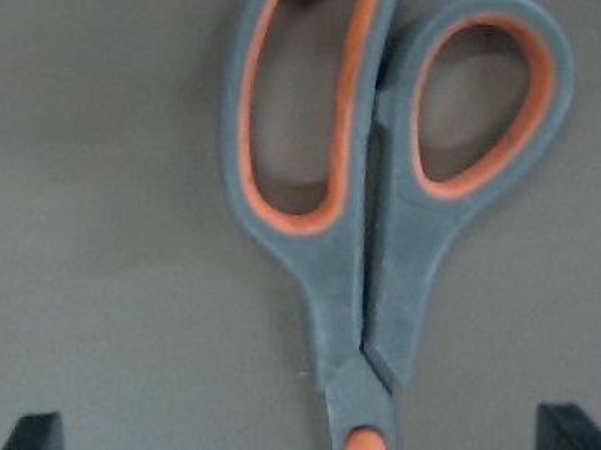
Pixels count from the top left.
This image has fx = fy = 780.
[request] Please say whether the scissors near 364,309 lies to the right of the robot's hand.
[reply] yep
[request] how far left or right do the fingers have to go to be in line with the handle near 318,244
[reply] right 6 millimetres
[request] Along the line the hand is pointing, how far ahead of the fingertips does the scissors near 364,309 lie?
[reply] 21 millimetres
